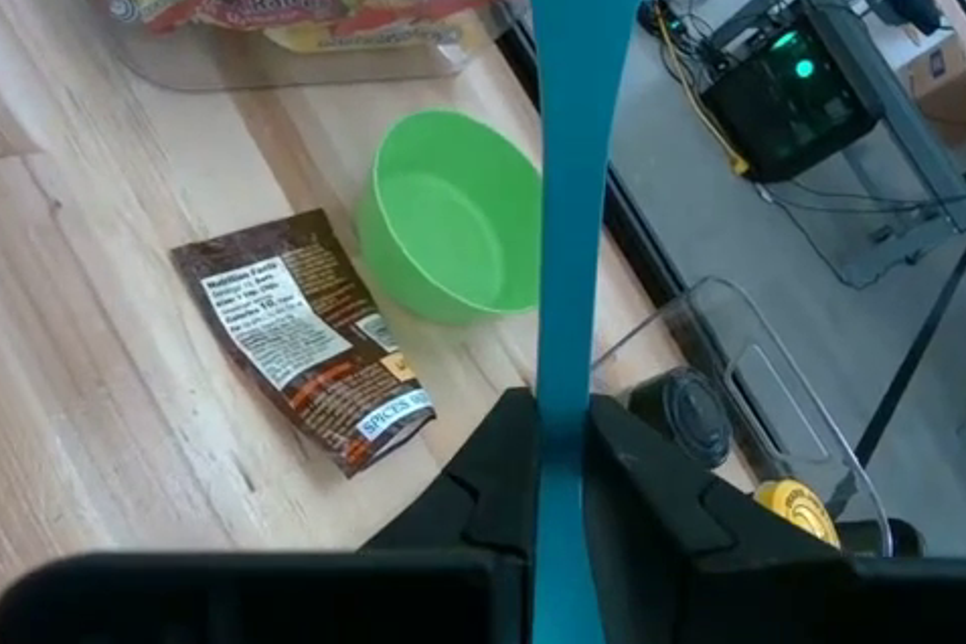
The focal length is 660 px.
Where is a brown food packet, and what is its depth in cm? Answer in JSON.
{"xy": [272, 282], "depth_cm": 30.4}
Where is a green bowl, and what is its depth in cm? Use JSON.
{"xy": [448, 211], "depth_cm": 38.7}
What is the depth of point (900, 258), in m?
2.983
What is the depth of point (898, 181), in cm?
311.0
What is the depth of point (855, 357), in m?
2.699
